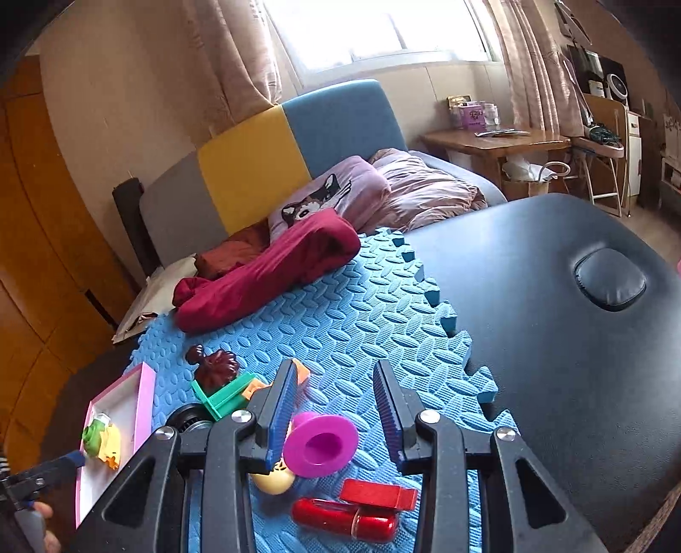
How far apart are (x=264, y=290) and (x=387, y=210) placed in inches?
12.66

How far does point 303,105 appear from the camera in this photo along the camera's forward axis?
745 mm

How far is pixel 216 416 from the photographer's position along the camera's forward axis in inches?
7.81

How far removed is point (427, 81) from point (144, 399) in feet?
4.980

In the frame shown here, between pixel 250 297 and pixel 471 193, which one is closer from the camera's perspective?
pixel 250 297

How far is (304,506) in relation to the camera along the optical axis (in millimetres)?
135

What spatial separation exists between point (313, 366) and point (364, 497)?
5.94 inches

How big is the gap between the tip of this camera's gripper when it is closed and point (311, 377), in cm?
13.0

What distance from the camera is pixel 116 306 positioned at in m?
1.070

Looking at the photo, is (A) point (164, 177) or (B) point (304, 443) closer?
(B) point (304, 443)

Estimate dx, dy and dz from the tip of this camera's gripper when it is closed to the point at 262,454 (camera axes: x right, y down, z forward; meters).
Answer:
(-0.022, 0.008, -0.066)

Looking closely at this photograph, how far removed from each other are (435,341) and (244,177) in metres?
0.879

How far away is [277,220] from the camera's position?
30.93 inches

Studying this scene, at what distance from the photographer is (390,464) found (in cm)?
16.3

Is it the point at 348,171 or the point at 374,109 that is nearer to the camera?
the point at 348,171

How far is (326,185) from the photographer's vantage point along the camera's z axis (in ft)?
2.362

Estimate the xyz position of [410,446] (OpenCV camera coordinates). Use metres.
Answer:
(0.023, 0.045, 0.067)

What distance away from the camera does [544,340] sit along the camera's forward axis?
0.613 ft

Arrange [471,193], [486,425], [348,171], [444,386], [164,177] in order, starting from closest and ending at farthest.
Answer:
1. [486,425]
2. [444,386]
3. [471,193]
4. [348,171]
5. [164,177]

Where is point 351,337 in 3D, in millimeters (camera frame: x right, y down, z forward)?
(18, 42, 274)

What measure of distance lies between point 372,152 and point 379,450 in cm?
90.9

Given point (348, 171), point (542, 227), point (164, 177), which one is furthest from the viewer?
point (164, 177)

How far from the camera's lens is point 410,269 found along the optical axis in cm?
32.8

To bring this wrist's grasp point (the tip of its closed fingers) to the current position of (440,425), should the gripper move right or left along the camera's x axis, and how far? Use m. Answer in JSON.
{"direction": "right", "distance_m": 0.032}

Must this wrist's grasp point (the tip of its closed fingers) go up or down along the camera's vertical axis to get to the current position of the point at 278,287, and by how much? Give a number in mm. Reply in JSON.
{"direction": "up", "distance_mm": 50}

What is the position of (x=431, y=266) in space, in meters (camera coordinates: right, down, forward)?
(0.132, -0.043, 0.337)

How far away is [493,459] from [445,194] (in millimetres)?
516
